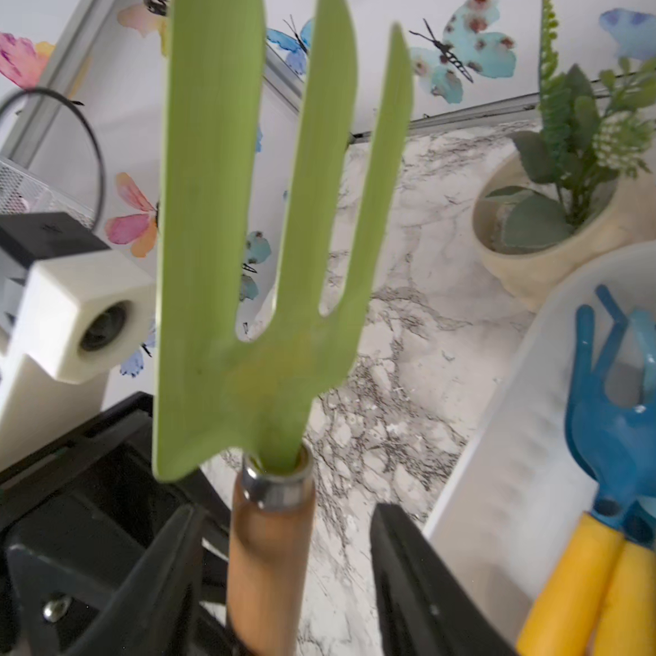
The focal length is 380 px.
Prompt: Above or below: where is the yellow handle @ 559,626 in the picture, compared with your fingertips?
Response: below

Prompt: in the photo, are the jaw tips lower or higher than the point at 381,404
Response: lower

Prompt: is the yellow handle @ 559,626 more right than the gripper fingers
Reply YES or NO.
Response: YES

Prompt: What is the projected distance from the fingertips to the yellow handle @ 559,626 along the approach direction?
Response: 42 mm

